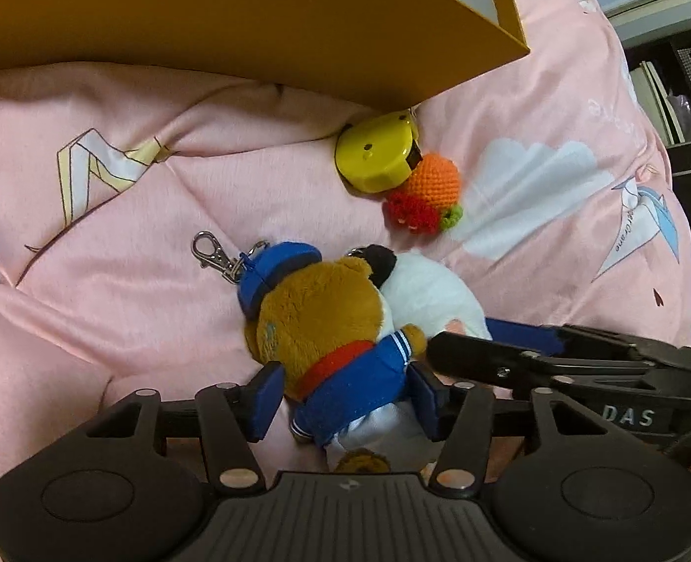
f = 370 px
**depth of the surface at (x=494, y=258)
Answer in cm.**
24.7 cm.

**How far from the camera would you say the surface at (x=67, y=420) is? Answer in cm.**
11.1 cm.

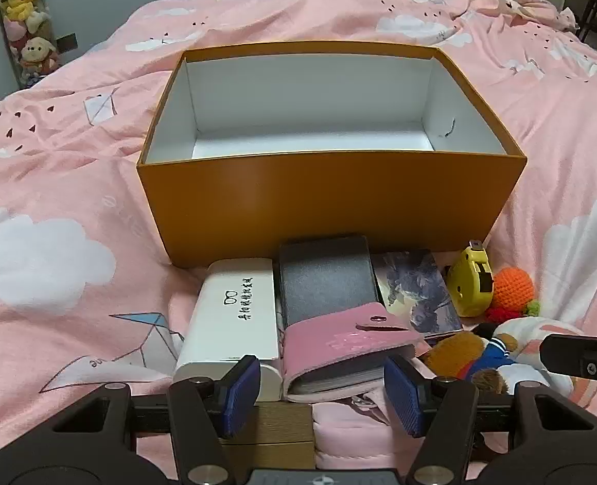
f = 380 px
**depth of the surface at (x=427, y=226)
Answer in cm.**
31.7 cm.

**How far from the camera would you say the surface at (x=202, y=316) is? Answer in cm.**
23.3 cm.

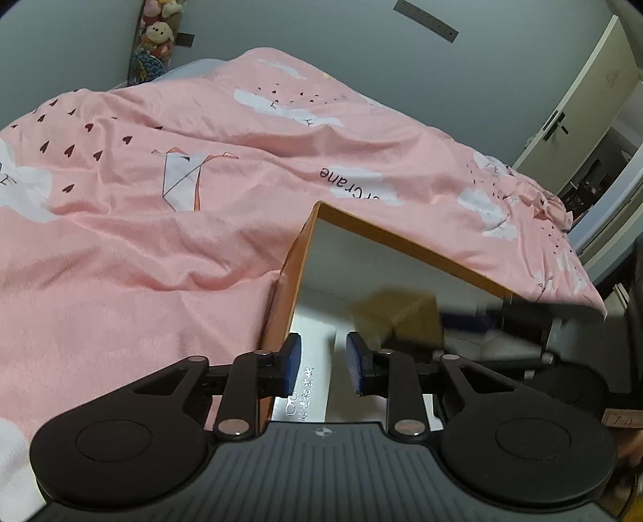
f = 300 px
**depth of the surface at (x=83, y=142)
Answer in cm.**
23.1 cm.

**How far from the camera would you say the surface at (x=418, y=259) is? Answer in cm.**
26.2 cm.

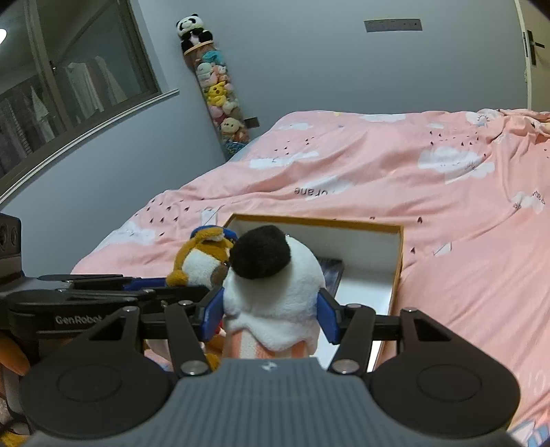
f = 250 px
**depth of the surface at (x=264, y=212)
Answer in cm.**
59.6 cm.

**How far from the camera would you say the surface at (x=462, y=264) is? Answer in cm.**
29.5 cm.

